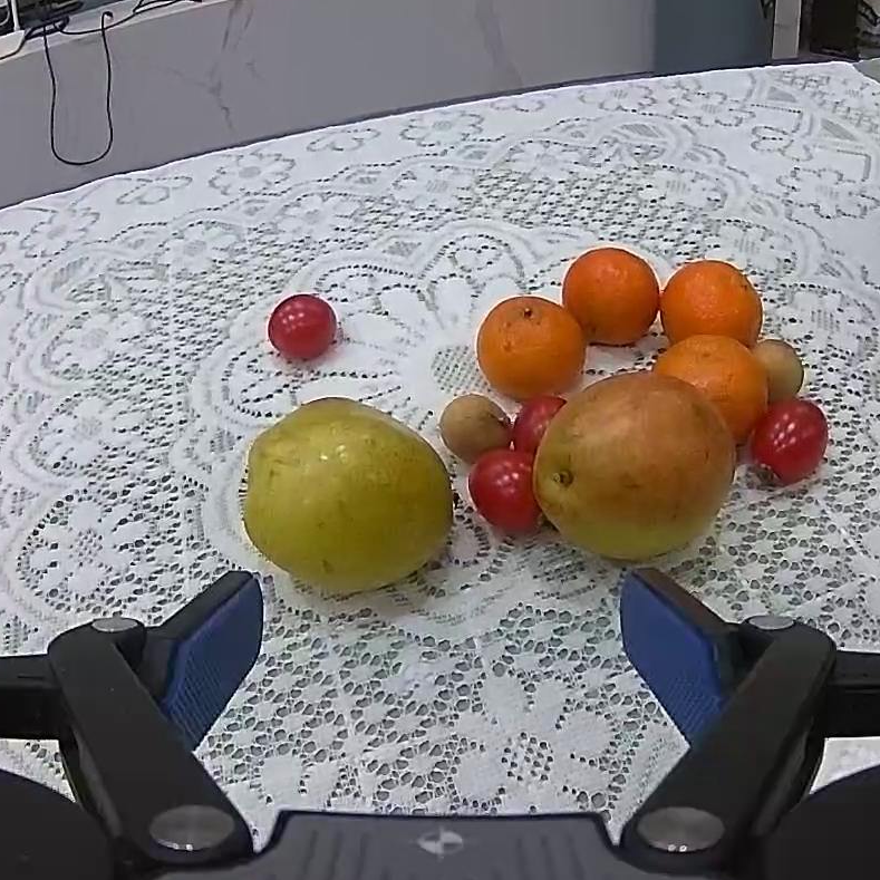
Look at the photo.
Input: Looking at the picture, what's the actual width of the green pear @ (345, 492)? Reply in plain English.
Output: About 2.8in.
Input: So how far away from us is the green pear @ (345, 492) in this picture? Reply in plain English.
Output: The green pear @ (345, 492) sits about 10.1in away.
